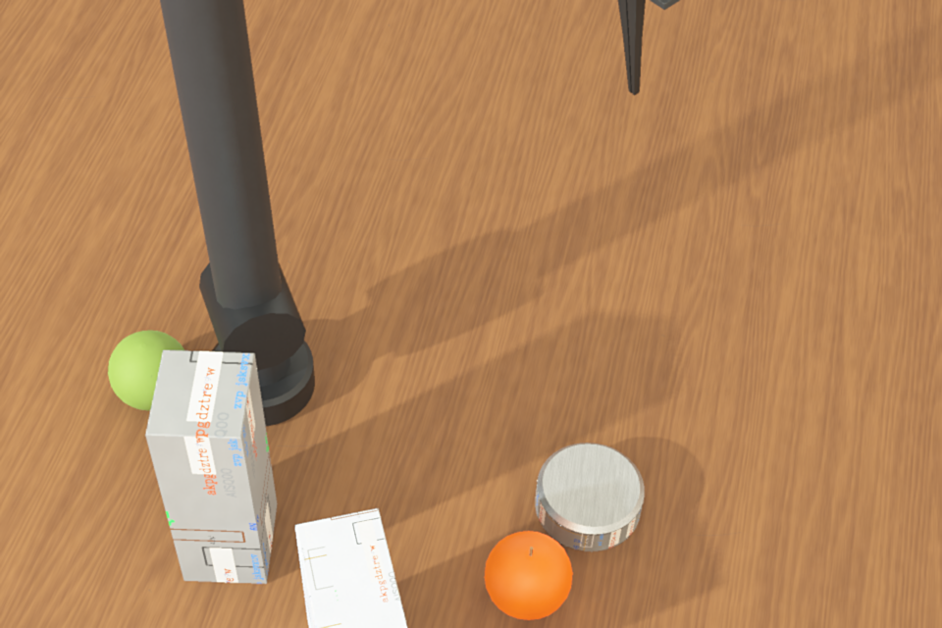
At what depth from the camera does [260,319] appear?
1101 mm

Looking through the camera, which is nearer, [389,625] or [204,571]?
[389,625]

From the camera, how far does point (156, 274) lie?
51.31 inches

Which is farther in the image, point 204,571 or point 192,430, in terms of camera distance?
point 204,571

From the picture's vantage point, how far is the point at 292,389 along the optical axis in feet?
3.88

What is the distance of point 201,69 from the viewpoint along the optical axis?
917 mm

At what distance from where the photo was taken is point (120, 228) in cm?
133.8

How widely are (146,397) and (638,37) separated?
0.49 m

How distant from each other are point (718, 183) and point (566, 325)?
0.780 feet

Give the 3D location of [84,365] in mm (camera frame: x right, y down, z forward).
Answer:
(-333, 44, 1236)

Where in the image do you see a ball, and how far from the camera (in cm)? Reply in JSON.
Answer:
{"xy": [138, 366], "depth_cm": 116.0}

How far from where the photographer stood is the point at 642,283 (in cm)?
131.2

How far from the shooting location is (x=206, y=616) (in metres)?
1.09

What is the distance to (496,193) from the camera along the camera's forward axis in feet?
4.52

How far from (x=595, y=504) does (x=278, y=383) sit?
280 millimetres

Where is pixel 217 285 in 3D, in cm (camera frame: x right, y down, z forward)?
(-19.4, -2.2, 109.8)

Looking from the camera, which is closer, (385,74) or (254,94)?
(254,94)

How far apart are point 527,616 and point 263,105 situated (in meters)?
0.63
